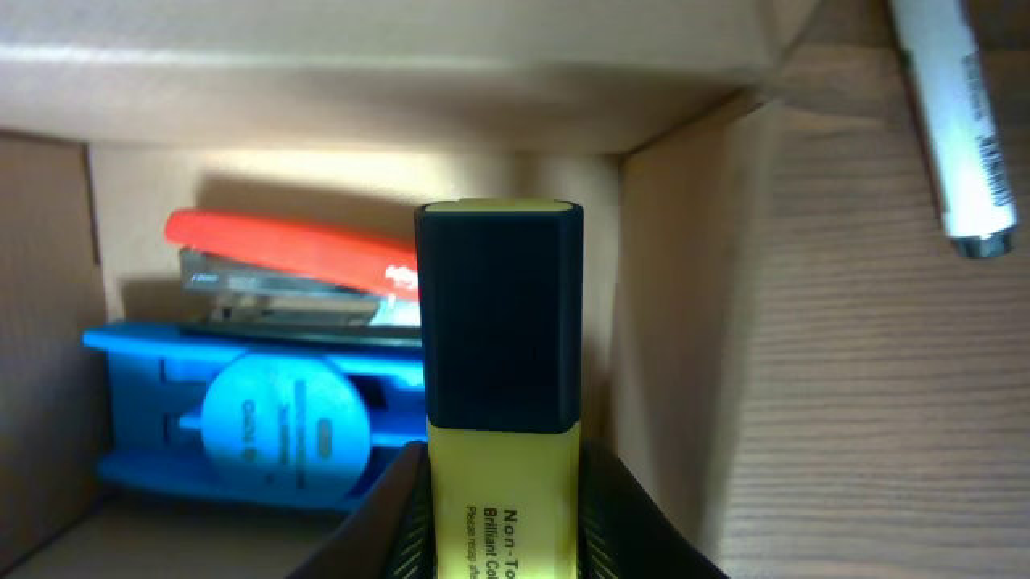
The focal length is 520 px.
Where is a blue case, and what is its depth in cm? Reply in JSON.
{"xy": [266, 423], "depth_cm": 16.0}
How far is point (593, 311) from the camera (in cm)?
17.6
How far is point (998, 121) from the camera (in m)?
0.160
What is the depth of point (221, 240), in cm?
15.8
